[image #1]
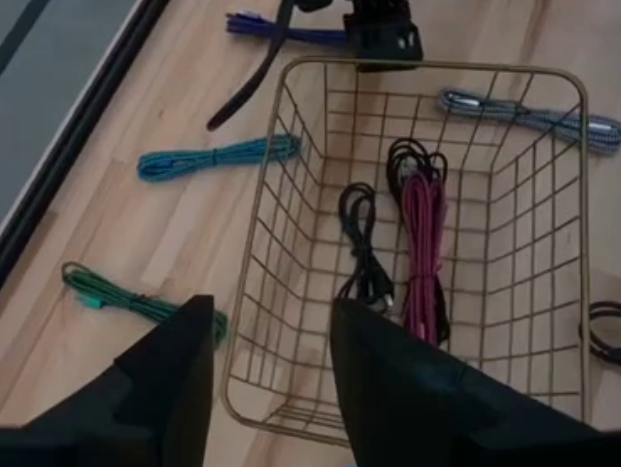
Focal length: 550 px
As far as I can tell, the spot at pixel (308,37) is 59 cm from the camera.
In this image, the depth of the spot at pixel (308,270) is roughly 51 cm.
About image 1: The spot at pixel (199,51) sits 60 cm from the camera.
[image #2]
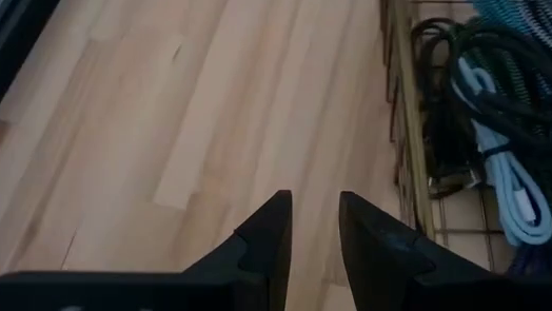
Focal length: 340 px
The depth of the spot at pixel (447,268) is 6 cm.
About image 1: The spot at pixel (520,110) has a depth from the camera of 54 cm.
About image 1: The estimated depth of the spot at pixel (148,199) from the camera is 54 cm.
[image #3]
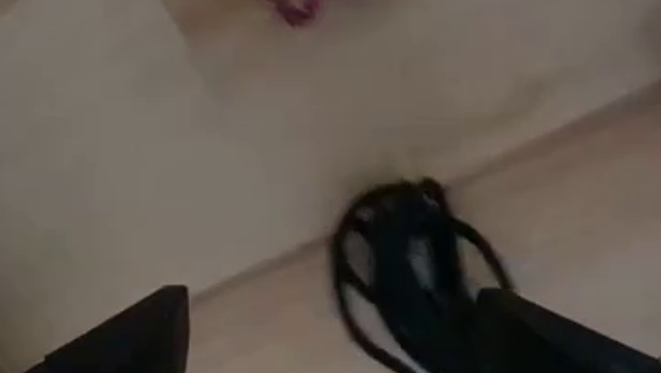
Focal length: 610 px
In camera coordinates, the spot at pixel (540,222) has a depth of 18 cm.
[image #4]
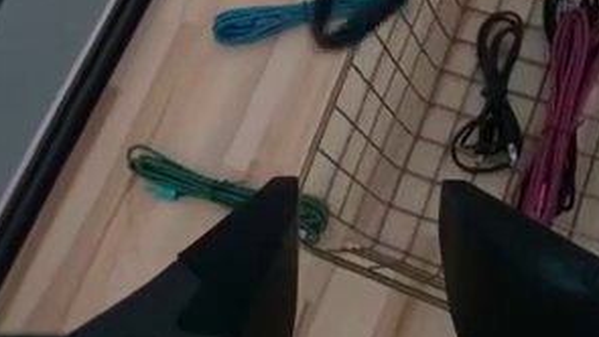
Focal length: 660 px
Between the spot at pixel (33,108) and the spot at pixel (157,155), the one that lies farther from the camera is the spot at pixel (33,108).
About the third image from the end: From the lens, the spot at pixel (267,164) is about 22 cm away.
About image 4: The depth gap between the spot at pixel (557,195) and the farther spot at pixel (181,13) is 14 cm.
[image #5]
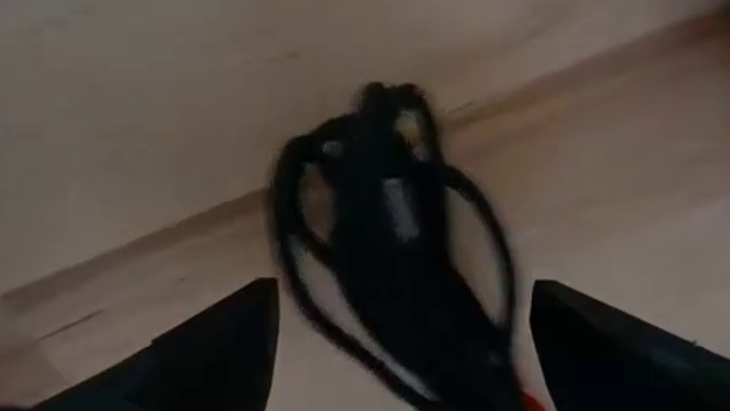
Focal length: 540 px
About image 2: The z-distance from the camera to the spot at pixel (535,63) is 19 cm.
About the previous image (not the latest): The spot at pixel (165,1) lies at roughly 59 cm from the camera.
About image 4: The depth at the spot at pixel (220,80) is 55 cm.
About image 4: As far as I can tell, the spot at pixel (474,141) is 49 cm from the camera.
